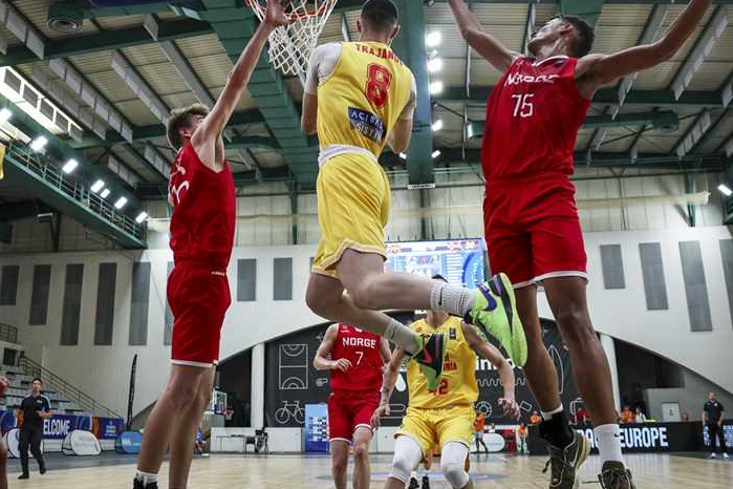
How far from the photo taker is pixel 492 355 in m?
4.87

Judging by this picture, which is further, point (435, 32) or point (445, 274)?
point (445, 274)

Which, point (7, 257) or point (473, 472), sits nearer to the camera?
point (473, 472)

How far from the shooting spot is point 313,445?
81.7 ft

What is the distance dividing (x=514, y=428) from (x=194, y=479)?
14.2 meters

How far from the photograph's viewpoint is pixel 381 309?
2.99 metres

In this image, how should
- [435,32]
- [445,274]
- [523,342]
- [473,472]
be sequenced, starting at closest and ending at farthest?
[523,342] → [473,472] → [435,32] → [445,274]

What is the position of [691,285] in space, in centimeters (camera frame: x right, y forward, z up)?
(1177, 2459, -149)

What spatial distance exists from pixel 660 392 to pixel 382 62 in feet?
77.6

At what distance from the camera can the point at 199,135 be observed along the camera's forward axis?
390 cm

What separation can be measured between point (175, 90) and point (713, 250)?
19.6m

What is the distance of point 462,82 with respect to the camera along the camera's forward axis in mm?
20850

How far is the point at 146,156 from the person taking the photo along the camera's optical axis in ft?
81.7

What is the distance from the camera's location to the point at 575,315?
3122 mm

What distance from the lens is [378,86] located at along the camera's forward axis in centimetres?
365

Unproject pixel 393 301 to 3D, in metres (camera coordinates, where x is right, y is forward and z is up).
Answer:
(0.12, 3.09, -0.25)

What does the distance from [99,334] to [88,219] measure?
18.3ft

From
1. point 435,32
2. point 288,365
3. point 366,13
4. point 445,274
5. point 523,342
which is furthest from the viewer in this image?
point 288,365

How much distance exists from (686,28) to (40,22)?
1691cm

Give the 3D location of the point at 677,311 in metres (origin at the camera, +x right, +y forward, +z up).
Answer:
(11.13, 24.35, -2.36)

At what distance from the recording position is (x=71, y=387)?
26.9 metres

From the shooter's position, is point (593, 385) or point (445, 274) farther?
point (445, 274)

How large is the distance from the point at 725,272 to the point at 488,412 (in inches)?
395
